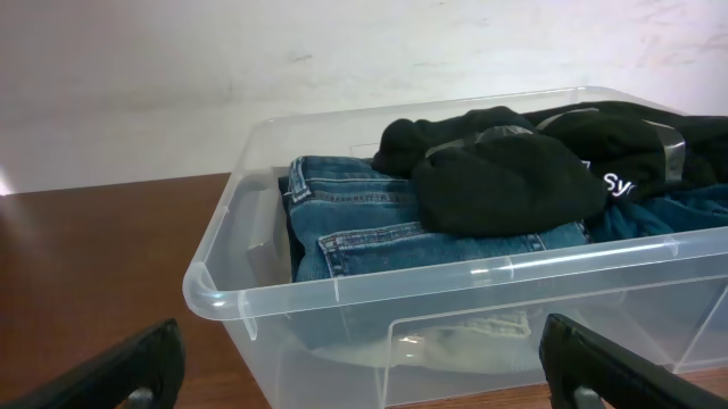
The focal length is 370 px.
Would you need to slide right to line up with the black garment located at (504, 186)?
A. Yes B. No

A.

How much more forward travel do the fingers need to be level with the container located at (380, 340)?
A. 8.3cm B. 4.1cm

A.

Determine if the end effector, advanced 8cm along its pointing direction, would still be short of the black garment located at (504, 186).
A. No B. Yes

B.

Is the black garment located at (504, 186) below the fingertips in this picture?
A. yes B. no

B.

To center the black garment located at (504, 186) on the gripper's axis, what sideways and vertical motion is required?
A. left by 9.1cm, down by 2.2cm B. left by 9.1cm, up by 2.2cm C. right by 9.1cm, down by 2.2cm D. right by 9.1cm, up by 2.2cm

C.

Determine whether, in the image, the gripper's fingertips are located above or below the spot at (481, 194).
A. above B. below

B.

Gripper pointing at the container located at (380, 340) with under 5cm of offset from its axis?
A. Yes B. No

B.

